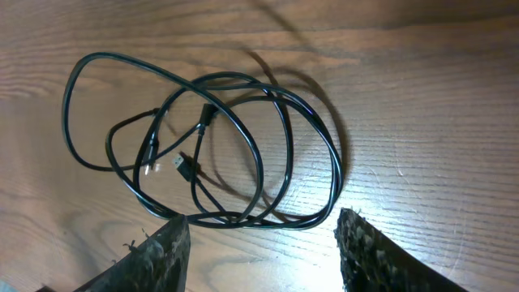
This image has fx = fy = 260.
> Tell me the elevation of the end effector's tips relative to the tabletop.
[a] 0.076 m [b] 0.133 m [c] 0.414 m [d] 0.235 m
[b] 0.133 m
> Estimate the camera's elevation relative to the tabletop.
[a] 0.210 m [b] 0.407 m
[a] 0.210 m
